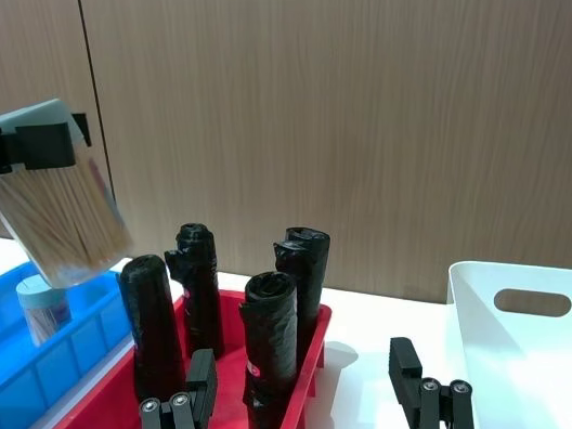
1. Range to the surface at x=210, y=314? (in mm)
475 millimetres
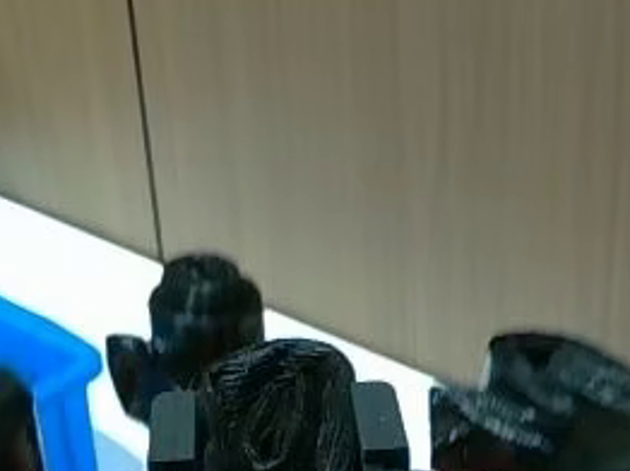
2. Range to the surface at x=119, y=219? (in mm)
701 millimetres
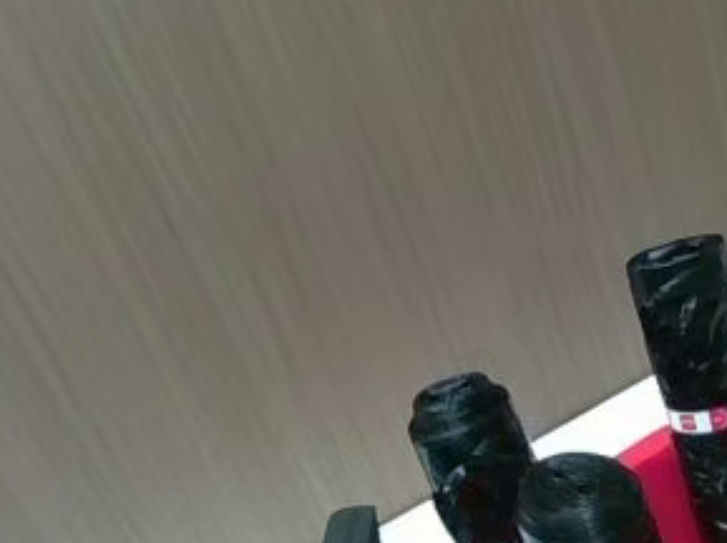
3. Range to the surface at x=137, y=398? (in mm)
562 millimetres
